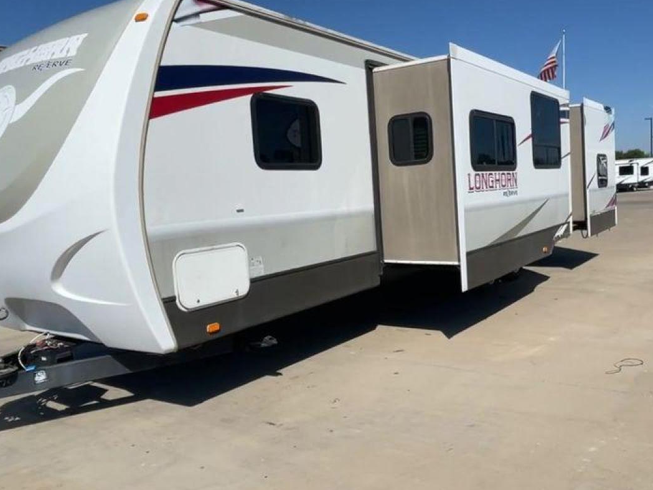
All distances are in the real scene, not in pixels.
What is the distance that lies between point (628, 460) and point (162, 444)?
304cm

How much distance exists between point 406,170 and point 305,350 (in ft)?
7.01

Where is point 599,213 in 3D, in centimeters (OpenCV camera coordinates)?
(464, -53, 1054)

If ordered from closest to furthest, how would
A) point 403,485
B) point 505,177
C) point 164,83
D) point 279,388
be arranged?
point 403,485 < point 164,83 < point 279,388 < point 505,177

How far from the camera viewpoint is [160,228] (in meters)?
4.35

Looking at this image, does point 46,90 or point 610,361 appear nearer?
point 46,90

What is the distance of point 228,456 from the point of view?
430 cm

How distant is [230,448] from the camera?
4.42 m

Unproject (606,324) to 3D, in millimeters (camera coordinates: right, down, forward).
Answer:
(3160, 892, 6998)

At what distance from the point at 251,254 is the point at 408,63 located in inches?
113

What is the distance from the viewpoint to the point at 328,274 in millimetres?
5774

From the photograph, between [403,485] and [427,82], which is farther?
[427,82]

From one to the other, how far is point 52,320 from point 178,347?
106 centimetres

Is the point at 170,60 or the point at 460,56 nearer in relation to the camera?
the point at 170,60

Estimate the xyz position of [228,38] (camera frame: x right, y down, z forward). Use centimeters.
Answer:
(-71, -153, 488)

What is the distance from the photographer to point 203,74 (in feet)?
15.3

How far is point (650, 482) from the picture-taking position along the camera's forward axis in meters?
3.43

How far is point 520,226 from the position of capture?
24.9 ft

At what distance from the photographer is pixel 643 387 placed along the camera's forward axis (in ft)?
16.1

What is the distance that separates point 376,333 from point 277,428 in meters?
2.78

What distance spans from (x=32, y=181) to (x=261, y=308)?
1796 mm

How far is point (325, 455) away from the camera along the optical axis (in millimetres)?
4182

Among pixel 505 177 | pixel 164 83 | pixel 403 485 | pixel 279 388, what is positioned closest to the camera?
pixel 403 485
